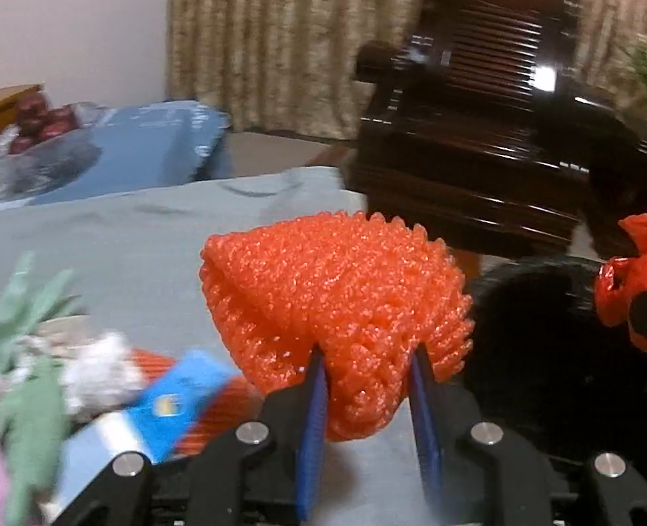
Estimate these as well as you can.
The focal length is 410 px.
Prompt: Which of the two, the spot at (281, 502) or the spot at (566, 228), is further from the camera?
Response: the spot at (566, 228)

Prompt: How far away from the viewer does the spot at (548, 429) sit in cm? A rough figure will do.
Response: 42 cm

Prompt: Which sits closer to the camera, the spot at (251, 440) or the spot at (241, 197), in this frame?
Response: the spot at (251, 440)

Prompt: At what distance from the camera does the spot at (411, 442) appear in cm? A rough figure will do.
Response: 23 cm

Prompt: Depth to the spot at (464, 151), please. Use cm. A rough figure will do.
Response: 117 cm

